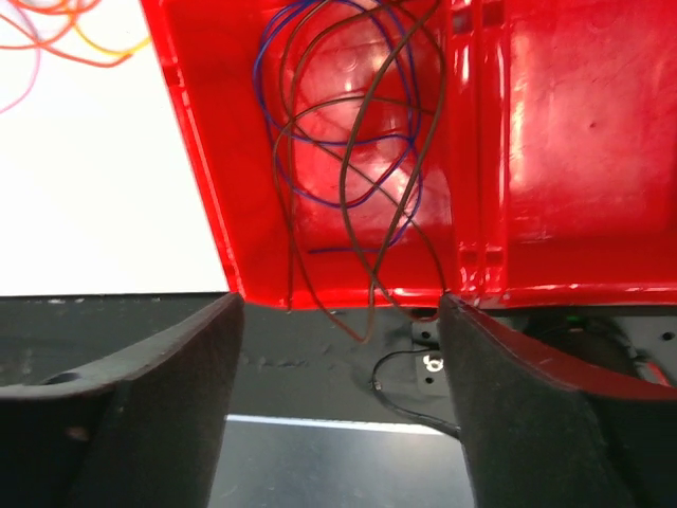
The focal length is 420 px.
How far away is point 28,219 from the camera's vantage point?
1.051 feet

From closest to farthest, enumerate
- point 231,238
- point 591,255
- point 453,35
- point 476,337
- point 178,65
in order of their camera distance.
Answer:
point 476,337, point 453,35, point 178,65, point 231,238, point 591,255

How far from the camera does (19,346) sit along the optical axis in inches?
15.38

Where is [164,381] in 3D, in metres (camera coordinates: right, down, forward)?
(-0.037, 0.026, 0.085)

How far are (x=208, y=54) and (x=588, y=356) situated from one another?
243 mm

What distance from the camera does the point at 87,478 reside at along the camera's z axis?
6.4 cm

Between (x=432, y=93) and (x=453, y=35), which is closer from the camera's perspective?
(x=453, y=35)

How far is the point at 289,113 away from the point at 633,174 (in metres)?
0.188

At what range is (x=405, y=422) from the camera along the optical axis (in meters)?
0.329

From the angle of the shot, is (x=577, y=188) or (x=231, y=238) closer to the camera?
(x=231, y=238)

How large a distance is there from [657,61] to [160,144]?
277 millimetres

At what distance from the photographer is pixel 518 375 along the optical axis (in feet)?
0.271

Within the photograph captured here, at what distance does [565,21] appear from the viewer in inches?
7.56

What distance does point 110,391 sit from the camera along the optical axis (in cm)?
6.8

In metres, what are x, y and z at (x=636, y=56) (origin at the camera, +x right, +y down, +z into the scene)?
(0.138, -0.094, 0.193)

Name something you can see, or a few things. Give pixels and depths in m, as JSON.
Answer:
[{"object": "red bin", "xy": [571, 138], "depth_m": 0.214}]

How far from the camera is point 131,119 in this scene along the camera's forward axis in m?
0.263

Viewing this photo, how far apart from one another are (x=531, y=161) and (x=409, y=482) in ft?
0.942
